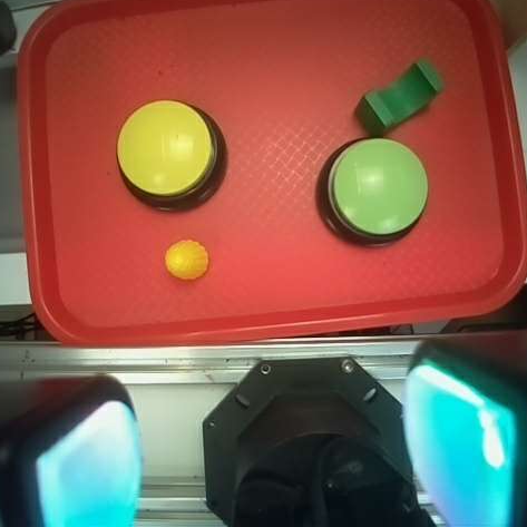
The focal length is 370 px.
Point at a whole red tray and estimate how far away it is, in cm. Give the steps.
Position in the image: (272, 315)
Opposite edges: (21, 172), (521, 157)
Size in pixels = sqrt((521 - 21)**2 + (172 - 157)**2) = 500 px
Physical size ~ 41.7 cm
Distance = focal length * physical size / size in pixels = 370 * 41.7 / 500 = 30.9 cm
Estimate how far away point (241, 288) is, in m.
0.301
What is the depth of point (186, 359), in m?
0.284
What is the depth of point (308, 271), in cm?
30.2
